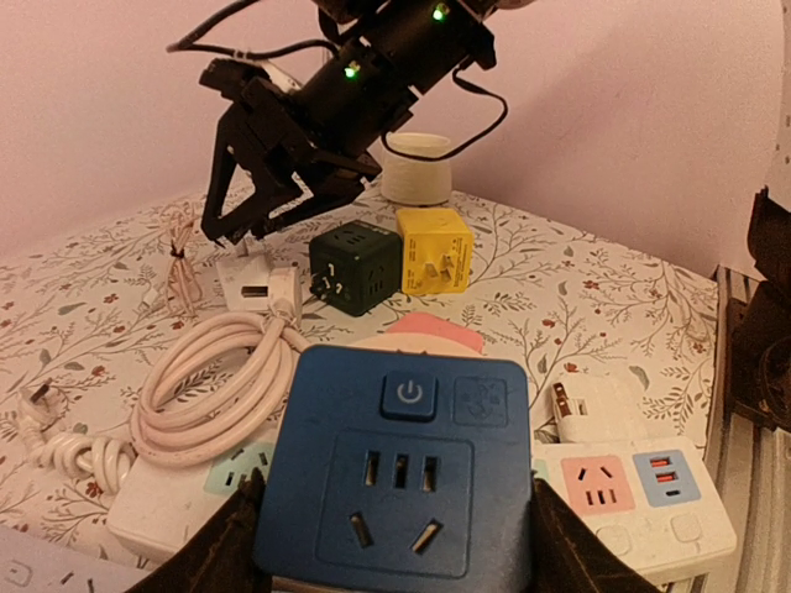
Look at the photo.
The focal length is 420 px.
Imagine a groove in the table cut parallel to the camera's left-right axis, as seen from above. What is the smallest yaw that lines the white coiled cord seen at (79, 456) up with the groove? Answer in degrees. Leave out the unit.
18
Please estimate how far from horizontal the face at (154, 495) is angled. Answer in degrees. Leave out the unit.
1
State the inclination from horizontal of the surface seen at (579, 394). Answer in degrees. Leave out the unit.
1
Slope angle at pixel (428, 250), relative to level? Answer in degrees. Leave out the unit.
89
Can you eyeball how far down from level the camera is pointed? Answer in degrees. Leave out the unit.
32
